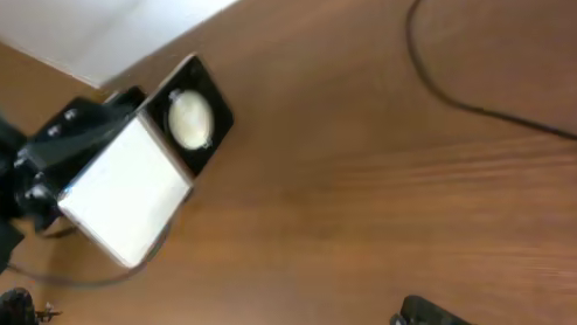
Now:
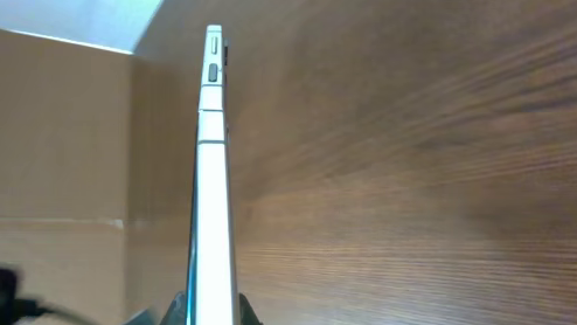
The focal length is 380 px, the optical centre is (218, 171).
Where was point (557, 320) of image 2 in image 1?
[316, 271]
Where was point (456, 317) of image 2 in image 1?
[282, 274]
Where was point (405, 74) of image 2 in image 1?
[284, 160]
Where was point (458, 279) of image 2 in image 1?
[286, 257]
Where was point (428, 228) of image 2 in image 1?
[279, 234]
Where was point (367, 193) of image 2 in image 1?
[256, 215]
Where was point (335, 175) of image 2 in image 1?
[241, 204]
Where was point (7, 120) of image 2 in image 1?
out of view
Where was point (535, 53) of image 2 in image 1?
[329, 165]
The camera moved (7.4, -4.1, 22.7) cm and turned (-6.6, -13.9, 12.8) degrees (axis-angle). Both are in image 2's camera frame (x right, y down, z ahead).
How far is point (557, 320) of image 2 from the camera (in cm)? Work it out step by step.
In image 1: (316, 271)
Lens distortion: small
Corrected for the turn = (316, 271) rotated by (6.6, 13.9, -12.8) degrees = (436, 197)
Disparity in y = 197 − 320 = -123 px
Pixels from centre = 197 − 171 = 26 px
Depth = (focal length × move down − pixels from centre × move ahead) ÷ disparity = (380 × (-4.1) − 26 × 22.7) ÷ (-123) = (-1558 − 590.2) ÷ (-123) = -2148.2 ÷ (-123) = 17.5 cm
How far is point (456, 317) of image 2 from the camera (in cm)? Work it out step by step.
In image 1: (282, 274)
Lens distortion: small
Corrected for the turn = (282, 274) rotated by (6.6, 13.9, -12.8) degrees = (398, 207)
Disparity in y = 207 − 317 = -110 px
Pixels from centre = 207 − 171 = 36 px
Depth = (focal length × move down − pixels from centre × move ahead) ÷ disparity = (380 × (-4.1) − 36 × 22.7) ÷ (-110) = (-1558 − 817.2) ÷ (-110) = -2375.2 ÷ (-110) = 21.6 cm
